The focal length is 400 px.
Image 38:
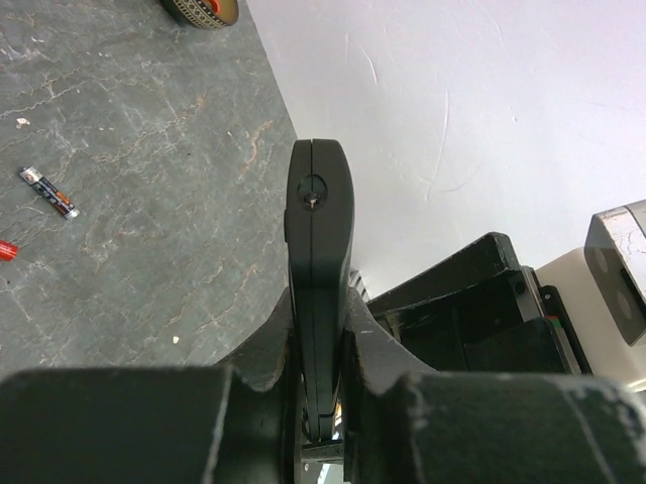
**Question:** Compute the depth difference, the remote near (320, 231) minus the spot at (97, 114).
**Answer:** -25.8 centimeters

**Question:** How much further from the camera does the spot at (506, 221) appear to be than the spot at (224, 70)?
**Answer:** 18.2 centimeters

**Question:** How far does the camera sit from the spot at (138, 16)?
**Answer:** 41.6 centimeters

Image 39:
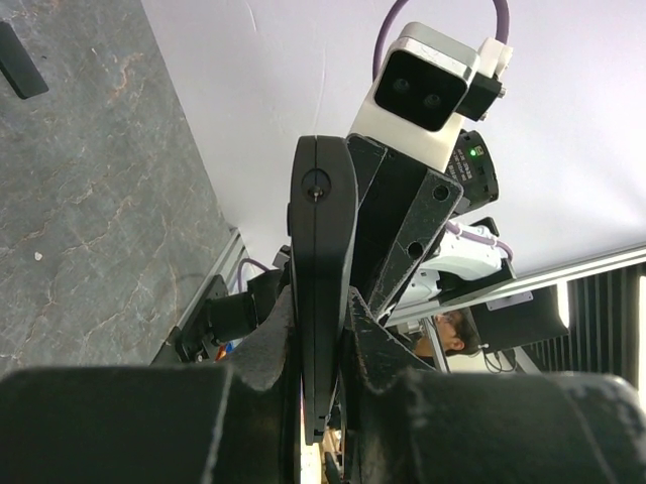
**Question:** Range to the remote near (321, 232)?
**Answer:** 8.2 centimeters

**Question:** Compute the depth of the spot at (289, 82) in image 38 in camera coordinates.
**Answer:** 74.1 centimeters

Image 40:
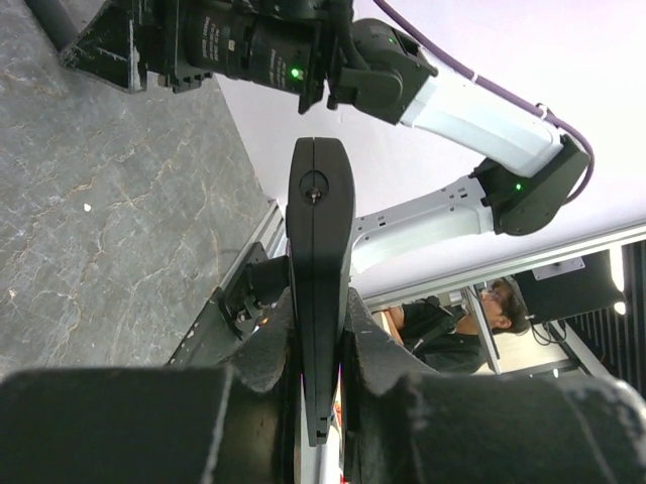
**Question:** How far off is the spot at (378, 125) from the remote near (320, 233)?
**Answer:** 73.9 centimeters

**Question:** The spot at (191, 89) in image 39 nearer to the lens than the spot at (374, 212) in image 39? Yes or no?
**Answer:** No

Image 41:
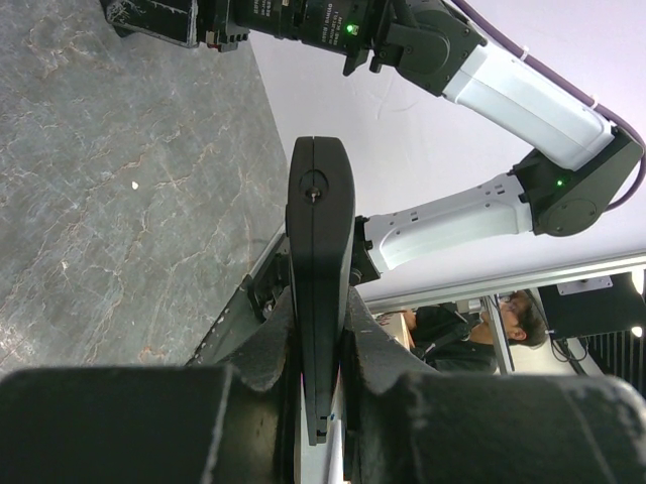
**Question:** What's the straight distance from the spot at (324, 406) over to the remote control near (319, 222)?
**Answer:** 6.4 centimeters

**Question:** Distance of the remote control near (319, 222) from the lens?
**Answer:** 7.9 centimeters

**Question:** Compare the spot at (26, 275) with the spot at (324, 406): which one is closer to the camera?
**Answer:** The spot at (324, 406)

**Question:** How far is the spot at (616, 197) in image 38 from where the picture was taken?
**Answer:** 67.7 centimeters

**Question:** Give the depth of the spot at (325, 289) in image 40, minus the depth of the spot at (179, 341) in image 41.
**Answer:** -24.9 centimeters

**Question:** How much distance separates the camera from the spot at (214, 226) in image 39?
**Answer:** 71.1 centimeters

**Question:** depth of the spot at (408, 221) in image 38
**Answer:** 78.2 centimeters

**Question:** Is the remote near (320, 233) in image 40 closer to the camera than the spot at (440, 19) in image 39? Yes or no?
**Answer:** Yes

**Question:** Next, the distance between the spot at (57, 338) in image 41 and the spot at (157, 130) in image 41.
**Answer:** 21.1 centimeters

